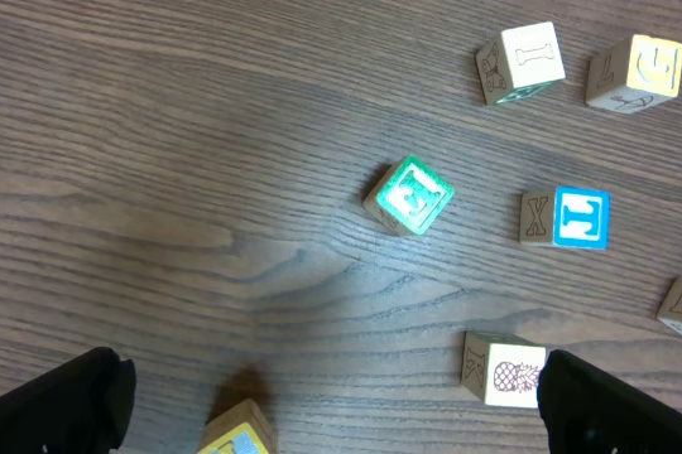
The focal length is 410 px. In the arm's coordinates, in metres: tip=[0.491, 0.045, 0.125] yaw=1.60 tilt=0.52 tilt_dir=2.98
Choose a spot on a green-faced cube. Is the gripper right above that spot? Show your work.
Green-faced cube: pixel (409, 197)
Spot straight below the gripper: (294, 303)
Gap right in the image ≈ 0.056 m
Gap up in the image ≈ 0.055 m
Image right, in the arm's axes = (cos(yaw), sin(yaw)) = (cos(1.60), sin(1.60)) = (-0.029, 1.000)
Image up, in the arm's axes = (-sin(yaw), cos(yaw)) = (-1.000, -0.029)
Move = gap right × image right + gap up × image up = 0.056 × (-0.029, 1.000) + 0.055 × (-1.000, -0.029) = (-0.057, 0.054) m
Goal = tip + move = (0.491, 0.045) + (-0.057, 0.054) = (0.434, 0.099) m
Length of the move = √((-0.057)² + 0.054²) = 0.079 m
Lined up (within 0.02 m)? 0.079 ≥ 0.02, so no
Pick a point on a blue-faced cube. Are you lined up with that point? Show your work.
Blue-faced cube: pixel (563, 212)
Spot straight below the gripper: (294, 303)
Gap right in the image ≈ 0.136 m
Gap up in the image ≈ 0.049 m
Image right, in the arm's axes = (cos(yaw), sin(yaw)) = (cos(1.60), sin(1.60)) = (-0.029, 1.000)
Image up, in the arm's axes = (-sin(yaw), cos(yaw)) = (-1.000, -0.029)
Move = gap right × image right + gap up × image up = 0.136 × (-0.029, 1.000) + 0.049 × (-1.000, -0.029) = (-0.053, 0.135) m
Goal = tip + move = (0.491, 0.045) + (-0.053, 0.135) = (0.438, 0.180) m
Length of the move = √((-0.053)² + 0.135²) = 0.145 m
Lined up (within 0.02 m)? 0.145 ≥ 0.02, so no
